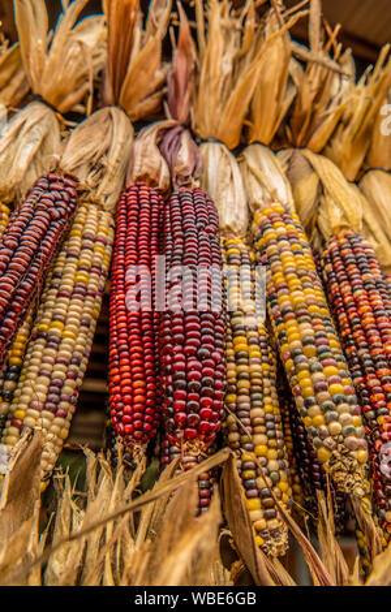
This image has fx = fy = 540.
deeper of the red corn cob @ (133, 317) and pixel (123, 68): pixel (123, 68)
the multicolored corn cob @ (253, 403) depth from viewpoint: 31.5 centimetres
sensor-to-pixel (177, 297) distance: 31.9 centimetres
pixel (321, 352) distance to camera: 31.6 centimetres
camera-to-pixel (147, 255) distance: 35.8 centimetres
